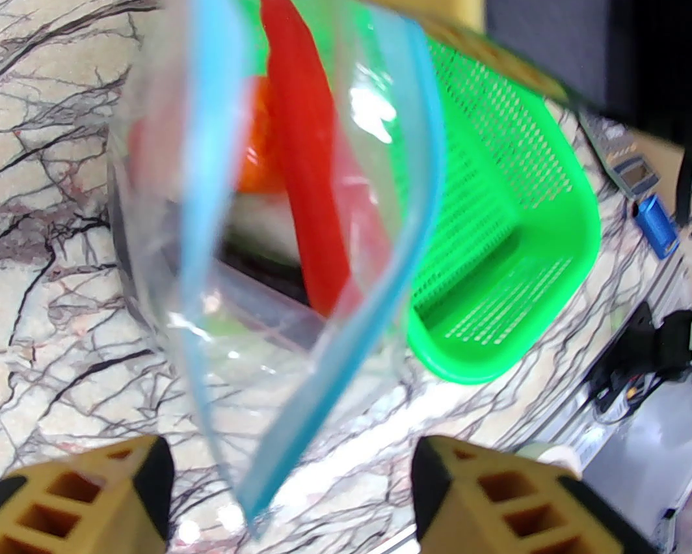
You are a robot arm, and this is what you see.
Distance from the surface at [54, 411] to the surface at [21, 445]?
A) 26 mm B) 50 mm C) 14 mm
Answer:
B
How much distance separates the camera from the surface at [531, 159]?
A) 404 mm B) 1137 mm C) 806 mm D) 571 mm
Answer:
A
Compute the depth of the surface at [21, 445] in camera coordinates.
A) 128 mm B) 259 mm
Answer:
B
